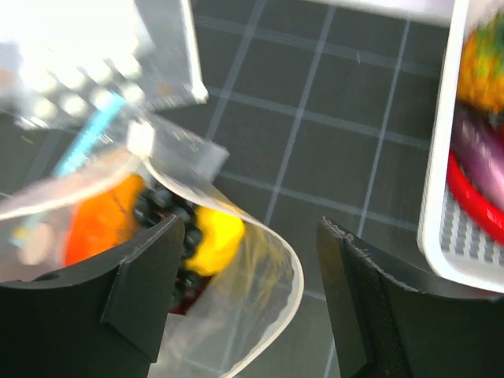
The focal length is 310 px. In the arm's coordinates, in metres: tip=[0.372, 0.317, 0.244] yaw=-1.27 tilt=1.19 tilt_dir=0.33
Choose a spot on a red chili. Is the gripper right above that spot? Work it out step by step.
Red chili: at (478, 208)
Going straight down, the gripper lands at: (265, 262)
Error right in the picture ≈ 0.235 m
Error up in the picture ≈ 0.056 m
Picture right, in the arm's axes = (cos(yaw), sin(yaw)) = (cos(-1.27), sin(-1.27)) = (0.296, -0.955)
Picture up, in the arm's axes = (-sin(yaw), cos(yaw)) = (0.955, 0.296)
Move = error right × picture right + error up × picture up = 0.235 × (0.296, -0.955) + 0.056 × (0.955, 0.296) = (0.123, -0.208) m
New position = tip + move = (0.372, 0.317) + (0.123, -0.208) = (0.495, 0.109) m
Length of the move = √(0.123² + (-0.208)²) = 0.242 m
Lined up (within 0.02 m)? 0.242 ≥ 0.02, so no
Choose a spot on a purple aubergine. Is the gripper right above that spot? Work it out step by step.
Purple aubergine: at (476, 145)
Going straight down, the gripper lands at: (265, 262)
Error right in the picture ≈ 0.237 m
Error up in the picture ≈ 0.123 m
Picture right, in the arm's axes = (cos(yaw), sin(yaw)) = (cos(-1.27), sin(-1.27)) = (0.296, -0.955)
Picture up, in the arm's axes = (-sin(yaw), cos(yaw)) = (0.955, 0.296)
Move = error right × picture right + error up × picture up = 0.237 × (0.296, -0.955) + 0.123 × (0.955, 0.296) = (0.188, -0.190) m
New position = tip + move = (0.372, 0.317) + (0.188, -0.190) = (0.560, 0.127) m
Length of the move = √(0.188² + (-0.190)²) = 0.267 m
Lined up (within 0.02 m)? 0.267 ≥ 0.02, so no
